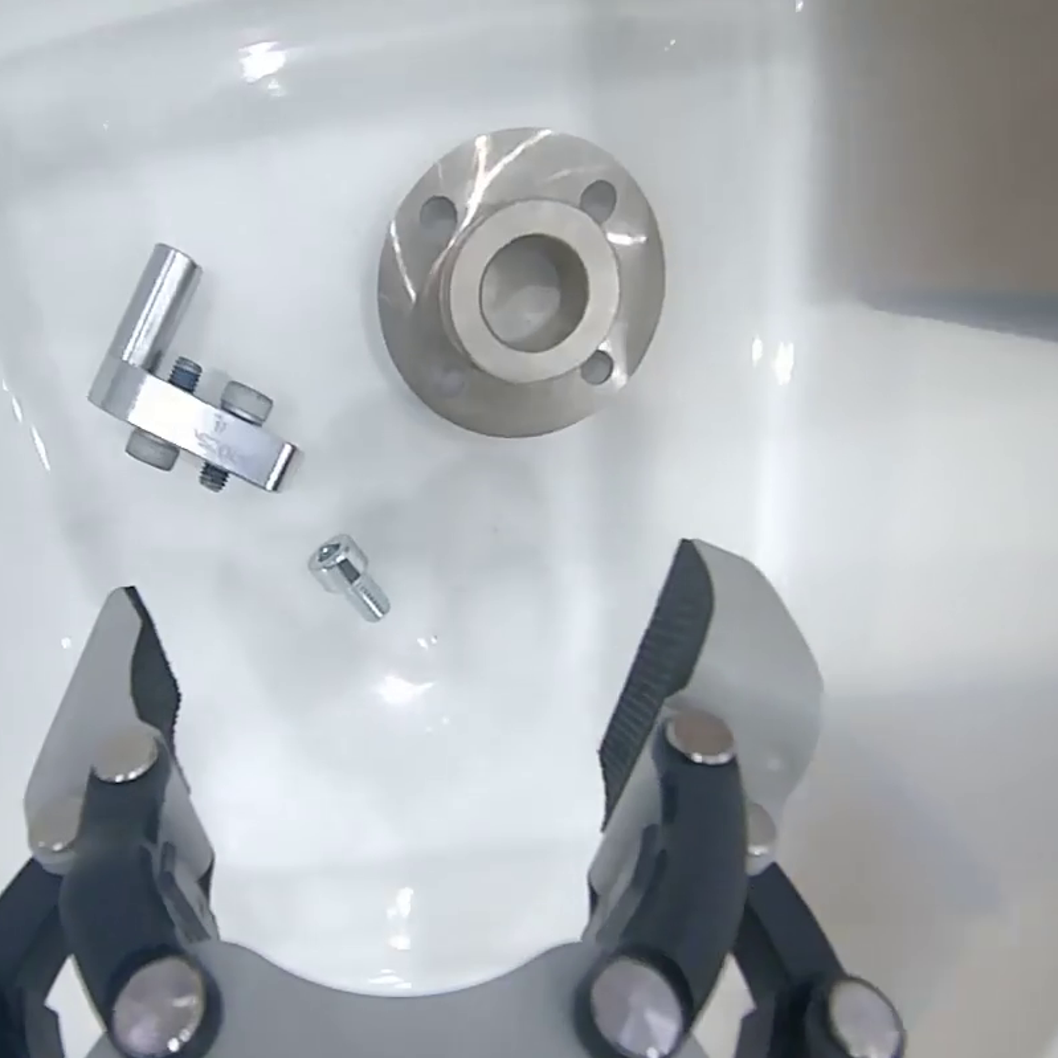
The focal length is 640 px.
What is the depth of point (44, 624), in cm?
16.7
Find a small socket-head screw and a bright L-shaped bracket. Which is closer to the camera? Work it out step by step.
Small socket-head screw: pixel (351, 579), depth ~ 16.1 cm
Bright L-shaped bracket: pixel (188, 399), depth ~ 13.8 cm
Depths: 13.8 < 16.1
Answer: bright L-shaped bracket
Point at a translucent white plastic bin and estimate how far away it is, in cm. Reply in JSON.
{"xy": [926, 509], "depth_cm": 15.7}
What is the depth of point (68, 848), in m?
0.074
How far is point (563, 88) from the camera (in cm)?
12.0
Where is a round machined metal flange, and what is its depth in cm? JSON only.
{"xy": [519, 289], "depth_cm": 13.4}
